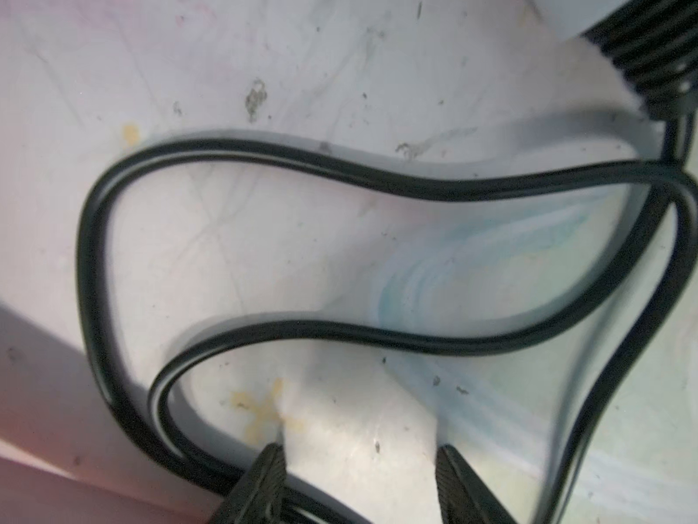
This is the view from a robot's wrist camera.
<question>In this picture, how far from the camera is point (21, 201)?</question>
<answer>Its depth is about 8.3 centimetres.</answer>
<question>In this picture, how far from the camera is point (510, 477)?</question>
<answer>It's 9.5 centimetres away.</answer>
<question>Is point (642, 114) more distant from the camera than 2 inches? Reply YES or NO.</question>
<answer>YES</answer>
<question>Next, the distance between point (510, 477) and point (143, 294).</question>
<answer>13.1 centimetres</answer>
